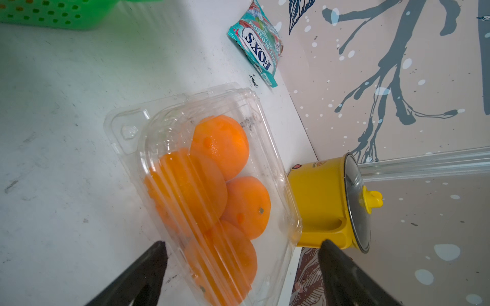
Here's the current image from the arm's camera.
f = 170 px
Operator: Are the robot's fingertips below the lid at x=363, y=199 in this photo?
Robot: Yes.
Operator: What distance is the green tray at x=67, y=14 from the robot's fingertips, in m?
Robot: The Euclidean distance from the gripper fingertips to the green tray is 0.213 metres.
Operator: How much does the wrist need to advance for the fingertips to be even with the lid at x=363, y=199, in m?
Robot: Along where the gripper points, the separation between its tips and the lid at x=363, y=199 is 0.179 metres.
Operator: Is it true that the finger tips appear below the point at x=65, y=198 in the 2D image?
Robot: Yes.
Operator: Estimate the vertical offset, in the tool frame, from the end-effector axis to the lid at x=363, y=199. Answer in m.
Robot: The up/down move of the end effector in its own frame that lines it up with the lid at x=363, y=199 is 0.122 metres down.
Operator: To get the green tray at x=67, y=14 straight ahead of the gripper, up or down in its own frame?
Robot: In the gripper's own frame, pointing straight at the green tray at x=67, y=14 requires the gripper to move up.
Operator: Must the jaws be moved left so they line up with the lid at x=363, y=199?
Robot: No
